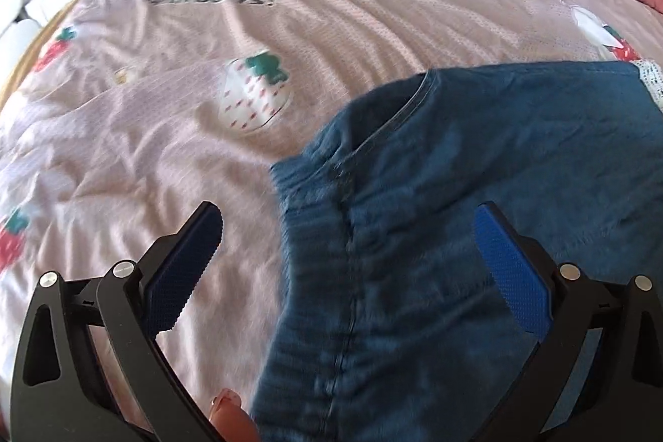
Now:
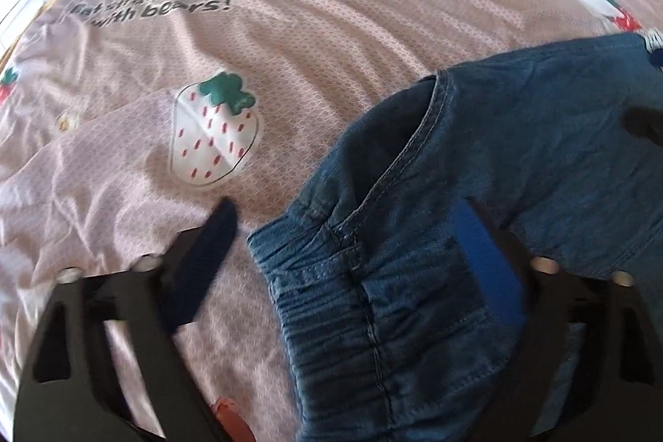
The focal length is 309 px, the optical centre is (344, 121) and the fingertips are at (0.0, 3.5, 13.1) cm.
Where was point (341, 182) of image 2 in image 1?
[343, 133]
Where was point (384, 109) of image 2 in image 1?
[382, 91]
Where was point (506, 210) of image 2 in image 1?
[469, 178]
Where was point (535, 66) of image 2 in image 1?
[516, 77]
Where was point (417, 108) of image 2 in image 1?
[407, 93]
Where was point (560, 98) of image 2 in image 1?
[538, 106]
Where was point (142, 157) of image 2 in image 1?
[192, 107]
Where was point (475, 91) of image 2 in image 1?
[457, 87]
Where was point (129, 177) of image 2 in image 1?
[181, 120]
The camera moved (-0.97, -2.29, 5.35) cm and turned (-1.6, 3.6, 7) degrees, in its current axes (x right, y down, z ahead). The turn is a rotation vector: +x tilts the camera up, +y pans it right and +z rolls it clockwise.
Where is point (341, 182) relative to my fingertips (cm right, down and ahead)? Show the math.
Match in image 1: (343, 133)
Lens distortion: small
With the camera's turn undone = (343, 133) rotated by (1.6, -3.6, -7) degrees = (325, 126)
Disparity in y = 126 − 182 = -56 px
Pixels from centre = 126 − 121 = 5 px
Depth = (focal length × move down − pixels from centre × move ahead) / disparity = (309 × (-2.29) − 5 × 5.35) / (-56) = (-707.61 − 26.75) / (-56) = -734.36 / (-56) = 13.1 cm
Right of the camera = (x − centre x) × depth / focal length = (341 − 344) × 13.1 / 309 = -0.1 cm
Down from the camera = (y − centre y) × depth / focal length = (182 − 121) × 13.1 / 309 = 2.6 cm
Offset = (right, down, depth) − fingertips = (-0.1, 2.6, 13.1) − (0.0, 3.5, 13.1) = (-0.1, -0.9, 0.0) cm
Would closing now pinch that exact spot? yes
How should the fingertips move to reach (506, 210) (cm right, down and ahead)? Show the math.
Match in image 1: (469, 178)
Lens distortion: too large to triangulate
Depth ≈ 13.6 cm
Right of the camera ≈ 8.2 cm
Down from the camera ≈ 4.5 cm
Offset = (right, down, depth) − fingertips = (8.2, 4.5, 13.6) − (0.0, 3.5, 13.1) = (8.2, 1.0, 0.5) cm
Would closing now pinch that exact spot? no
